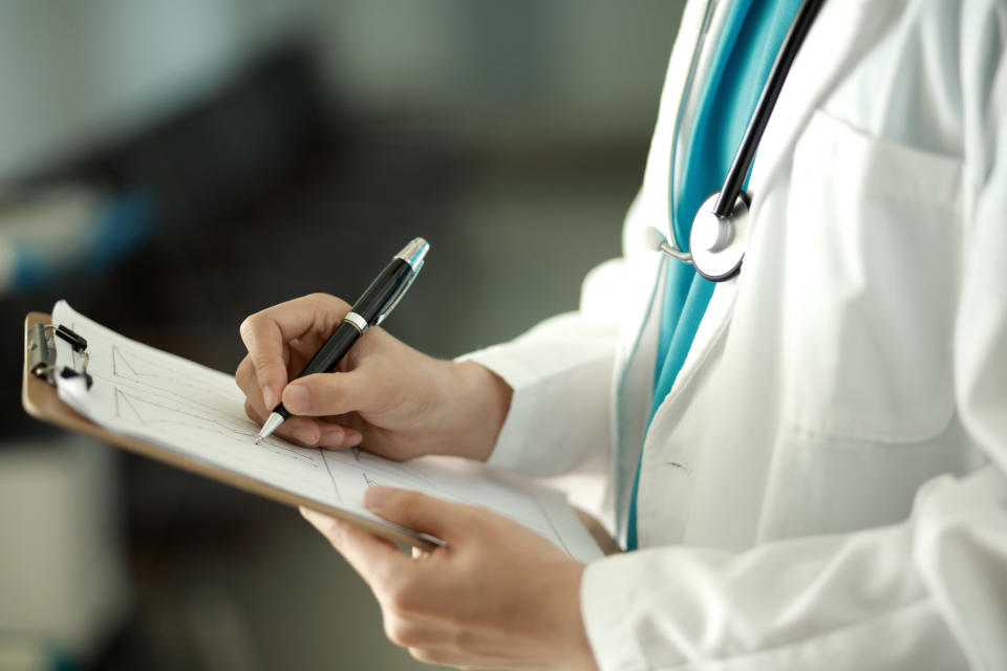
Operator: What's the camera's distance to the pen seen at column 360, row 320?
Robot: Close to 67.3 cm.
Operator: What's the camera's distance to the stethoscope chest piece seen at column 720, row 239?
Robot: Close to 62.2 cm.
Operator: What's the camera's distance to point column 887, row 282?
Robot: Close to 56.5 cm.
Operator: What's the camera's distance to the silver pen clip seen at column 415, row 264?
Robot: Close to 70.8 cm.
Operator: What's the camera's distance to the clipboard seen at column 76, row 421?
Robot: Close to 52.4 cm.
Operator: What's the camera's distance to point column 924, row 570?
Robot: Close to 51.8 cm.
